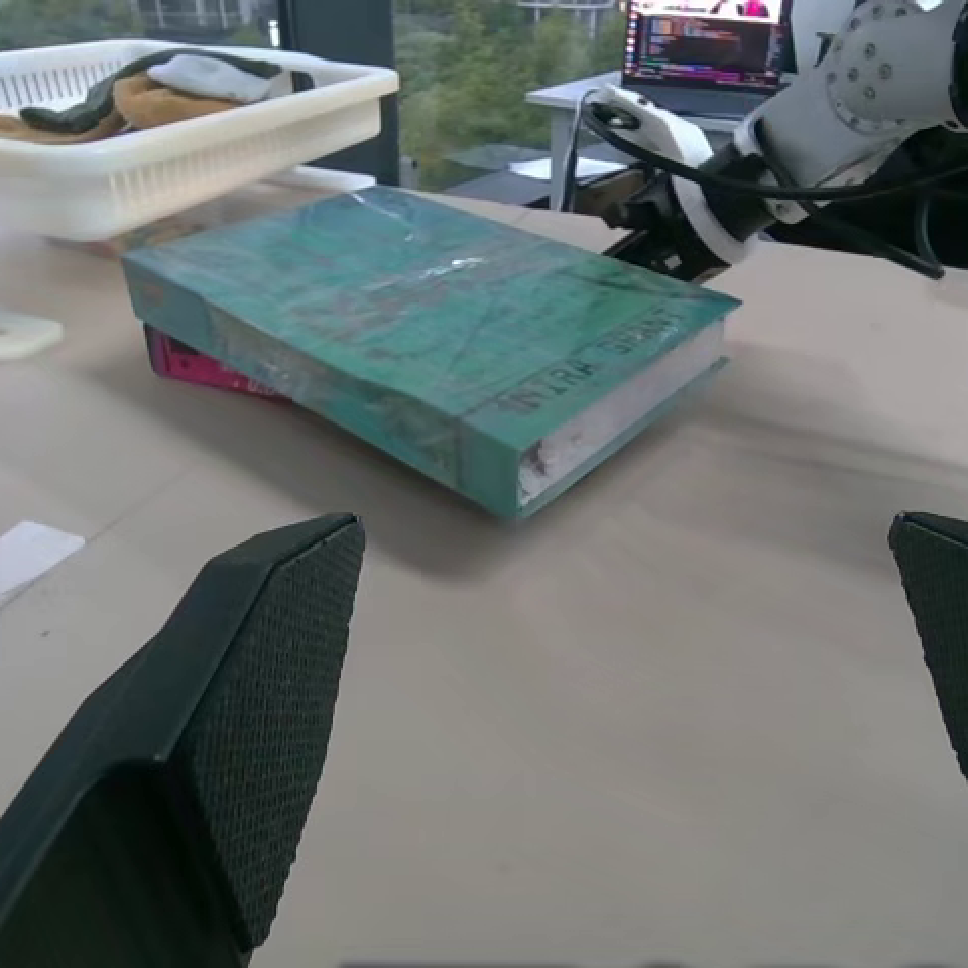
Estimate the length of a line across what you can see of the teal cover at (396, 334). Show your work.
Real span ≈ 24.6 cm
Opposite edges: (138, 250), (652, 418)
Span in the image = √((652 − 138)² + (418 − 250)²) = 541 px
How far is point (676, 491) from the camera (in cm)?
33.0
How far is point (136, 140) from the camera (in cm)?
37.4
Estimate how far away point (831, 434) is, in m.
0.377
